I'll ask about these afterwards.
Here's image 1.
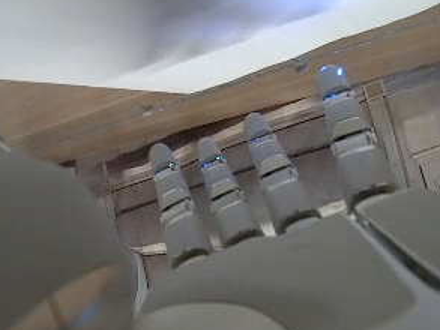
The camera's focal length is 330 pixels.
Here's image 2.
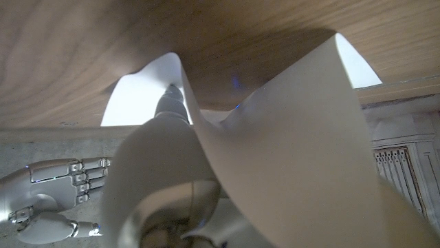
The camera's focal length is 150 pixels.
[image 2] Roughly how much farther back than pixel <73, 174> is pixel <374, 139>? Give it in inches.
5.7 in
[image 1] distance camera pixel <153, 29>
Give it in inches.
6.4 in
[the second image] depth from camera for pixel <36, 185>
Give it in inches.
10.0 in
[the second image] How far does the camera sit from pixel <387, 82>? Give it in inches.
8.3 in
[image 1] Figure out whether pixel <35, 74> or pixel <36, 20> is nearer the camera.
pixel <36, 20>
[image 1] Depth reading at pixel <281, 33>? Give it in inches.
8.3 in
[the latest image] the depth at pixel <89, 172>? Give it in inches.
12.5 in
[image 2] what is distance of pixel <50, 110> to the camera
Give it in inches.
7.2 in
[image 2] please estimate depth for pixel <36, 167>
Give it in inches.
10.3 in
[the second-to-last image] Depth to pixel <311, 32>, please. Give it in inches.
8.7 in
